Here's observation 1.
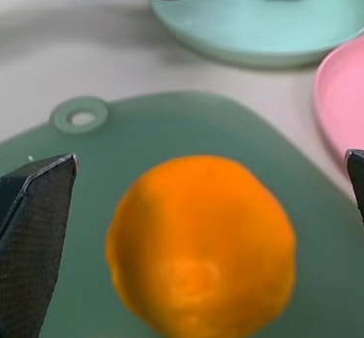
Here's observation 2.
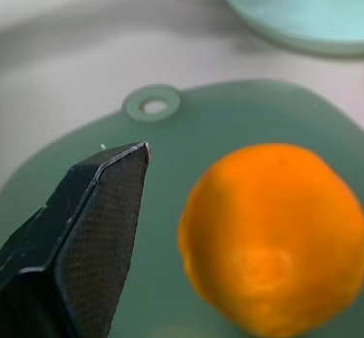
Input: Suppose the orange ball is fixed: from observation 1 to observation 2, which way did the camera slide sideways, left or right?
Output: left
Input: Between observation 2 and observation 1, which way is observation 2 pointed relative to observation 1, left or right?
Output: left
